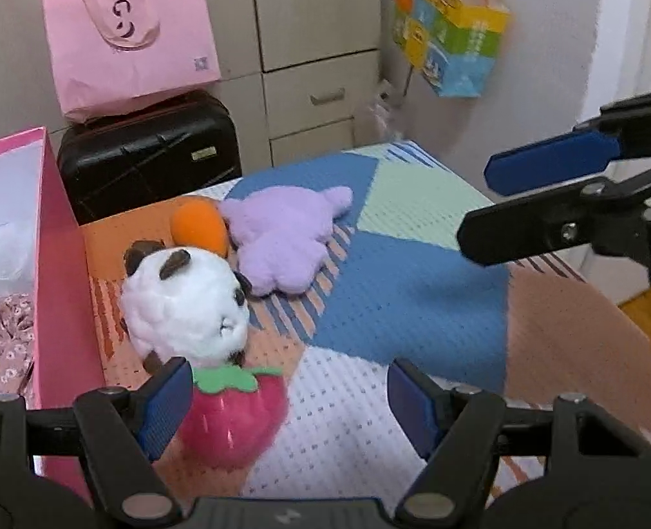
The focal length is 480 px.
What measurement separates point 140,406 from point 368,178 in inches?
14.23

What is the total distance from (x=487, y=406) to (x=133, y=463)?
0.07 m

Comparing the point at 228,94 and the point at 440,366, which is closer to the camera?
the point at 440,366

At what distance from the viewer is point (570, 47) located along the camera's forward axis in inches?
26.43

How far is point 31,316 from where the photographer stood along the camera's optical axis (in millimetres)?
259

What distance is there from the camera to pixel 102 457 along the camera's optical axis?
0.07 meters

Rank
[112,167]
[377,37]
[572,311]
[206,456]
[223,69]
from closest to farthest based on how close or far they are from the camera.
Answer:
[206,456], [572,311], [112,167], [223,69], [377,37]

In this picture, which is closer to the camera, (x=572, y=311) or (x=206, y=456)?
(x=206, y=456)

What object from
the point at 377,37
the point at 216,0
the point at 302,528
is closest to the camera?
the point at 302,528

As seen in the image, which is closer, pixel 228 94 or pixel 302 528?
pixel 302 528

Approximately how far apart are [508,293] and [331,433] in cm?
16.4

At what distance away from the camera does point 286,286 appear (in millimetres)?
307

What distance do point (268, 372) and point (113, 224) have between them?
0.24 metres

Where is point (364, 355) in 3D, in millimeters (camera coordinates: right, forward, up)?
(24, 291, -55)

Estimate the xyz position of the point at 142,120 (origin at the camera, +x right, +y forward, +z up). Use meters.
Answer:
(-0.349, 0.850, 0.279)

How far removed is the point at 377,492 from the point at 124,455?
0.18 meters

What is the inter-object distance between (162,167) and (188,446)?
0.72 m

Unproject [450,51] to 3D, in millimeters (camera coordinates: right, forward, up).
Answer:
(236, 803, 387)

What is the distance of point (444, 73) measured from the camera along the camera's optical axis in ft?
2.75

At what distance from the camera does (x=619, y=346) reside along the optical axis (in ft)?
0.94

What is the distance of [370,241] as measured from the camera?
0.37 meters

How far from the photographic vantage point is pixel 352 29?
113.7cm

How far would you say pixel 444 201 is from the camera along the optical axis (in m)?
0.41
